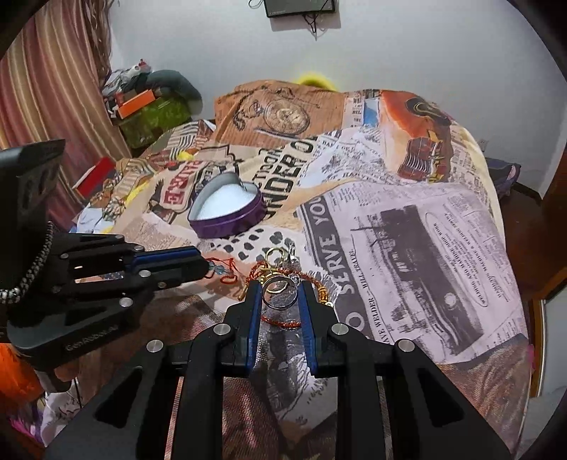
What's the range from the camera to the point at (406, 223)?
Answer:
Approximately 21 cm.
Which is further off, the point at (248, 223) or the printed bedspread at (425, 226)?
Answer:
The point at (248, 223).
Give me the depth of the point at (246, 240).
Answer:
Approximately 21 cm.
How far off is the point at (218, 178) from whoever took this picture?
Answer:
Approximately 32 cm.
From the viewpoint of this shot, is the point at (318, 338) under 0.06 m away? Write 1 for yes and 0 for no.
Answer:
0
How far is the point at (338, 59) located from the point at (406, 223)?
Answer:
Approximately 127 cm.
